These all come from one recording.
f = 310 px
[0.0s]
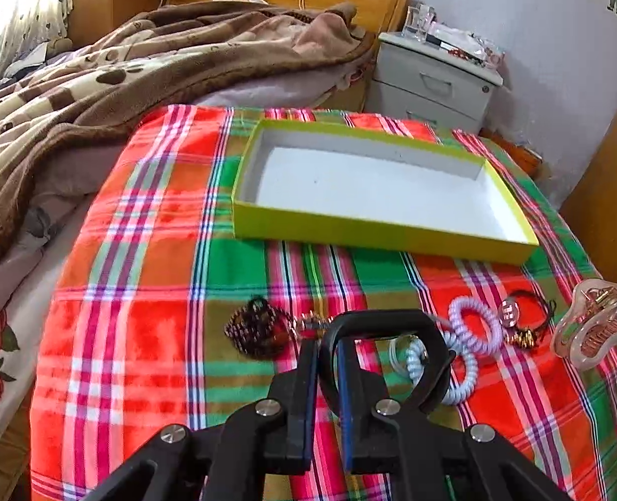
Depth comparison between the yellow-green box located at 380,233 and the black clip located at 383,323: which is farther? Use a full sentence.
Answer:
Of the yellow-green box located at 380,233 and the black clip located at 383,323, the more distant from the viewpoint is the yellow-green box.
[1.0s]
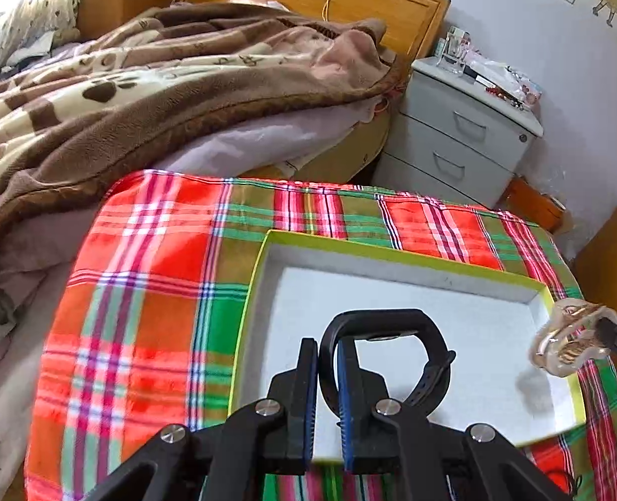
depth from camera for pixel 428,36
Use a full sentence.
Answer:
Looking through the camera, pixel 428,36 is about 87.4 cm away.
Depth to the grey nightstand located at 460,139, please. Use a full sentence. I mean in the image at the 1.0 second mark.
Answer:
The depth of the grey nightstand located at 460,139 is 74.3 cm.
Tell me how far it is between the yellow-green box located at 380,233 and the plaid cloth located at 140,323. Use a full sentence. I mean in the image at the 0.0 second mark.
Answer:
The distance from the yellow-green box located at 380,233 to the plaid cloth located at 140,323 is 18.3 cm.
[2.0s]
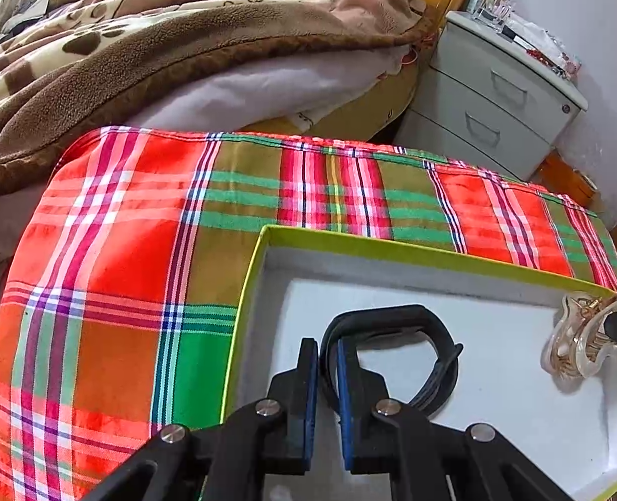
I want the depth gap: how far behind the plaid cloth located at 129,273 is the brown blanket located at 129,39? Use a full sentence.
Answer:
Depth-wise, the brown blanket located at 129,39 exceeds the plaid cloth located at 129,273 by 10.6 cm.
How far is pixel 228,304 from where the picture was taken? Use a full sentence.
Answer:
Along the camera's viewing axis, pixel 228,304 is 13.9 cm out.
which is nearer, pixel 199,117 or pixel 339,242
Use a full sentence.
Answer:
Between pixel 199,117 and pixel 339,242, the lens is nearest to pixel 339,242.
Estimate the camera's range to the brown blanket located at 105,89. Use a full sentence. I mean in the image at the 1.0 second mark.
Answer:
From the lens, the brown blanket located at 105,89 is about 48.5 cm away.
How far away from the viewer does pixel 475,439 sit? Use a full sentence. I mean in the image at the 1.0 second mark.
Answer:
Pixel 475,439 has a depth from the camera of 5.7 cm.
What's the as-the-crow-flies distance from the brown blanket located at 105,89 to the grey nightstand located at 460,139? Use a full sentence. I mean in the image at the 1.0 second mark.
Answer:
The distance from the brown blanket located at 105,89 to the grey nightstand located at 460,139 is 89.4 cm.
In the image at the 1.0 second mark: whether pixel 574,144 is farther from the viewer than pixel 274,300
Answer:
Yes.
